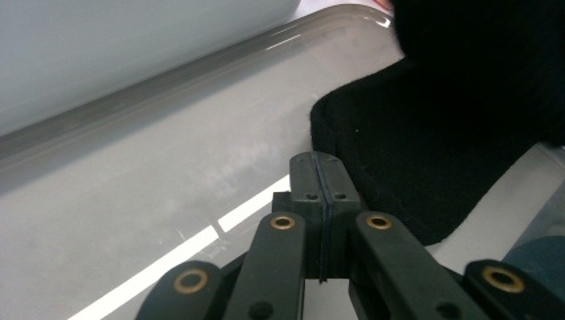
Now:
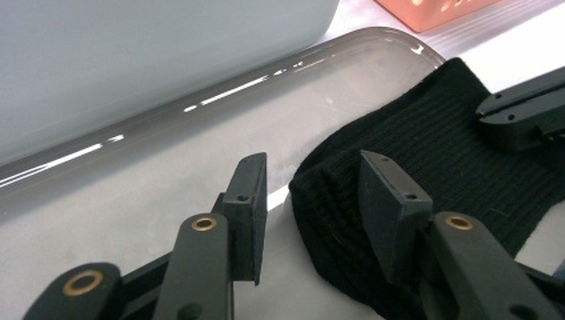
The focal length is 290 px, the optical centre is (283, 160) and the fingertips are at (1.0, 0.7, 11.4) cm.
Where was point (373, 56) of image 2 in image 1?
[345, 34]
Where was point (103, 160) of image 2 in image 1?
[62, 148]
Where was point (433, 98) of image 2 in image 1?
[404, 74]
